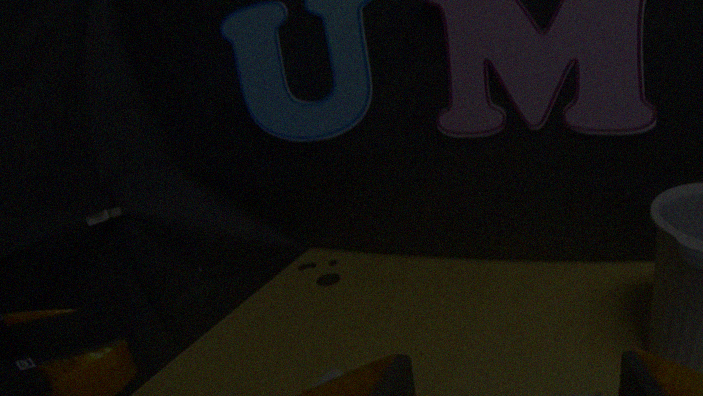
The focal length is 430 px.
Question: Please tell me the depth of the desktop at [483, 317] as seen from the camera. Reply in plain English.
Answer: Close to 605 millimeters.

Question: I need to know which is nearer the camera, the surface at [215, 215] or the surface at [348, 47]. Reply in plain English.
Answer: The closer one is the surface at [348, 47].

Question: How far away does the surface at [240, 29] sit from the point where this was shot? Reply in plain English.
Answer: Estimated at 673 millimeters.

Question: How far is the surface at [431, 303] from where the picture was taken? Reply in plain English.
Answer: Roughly 669 millimeters.

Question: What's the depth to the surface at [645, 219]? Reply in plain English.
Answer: Maybe 528 millimeters.

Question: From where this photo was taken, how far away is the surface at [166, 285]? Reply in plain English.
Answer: 895 millimeters, roughly.

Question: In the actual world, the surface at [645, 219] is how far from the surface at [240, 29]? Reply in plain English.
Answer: Roughly 783 millimeters.

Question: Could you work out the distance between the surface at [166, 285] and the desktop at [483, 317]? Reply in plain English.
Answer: Around 714 millimeters, point to point.

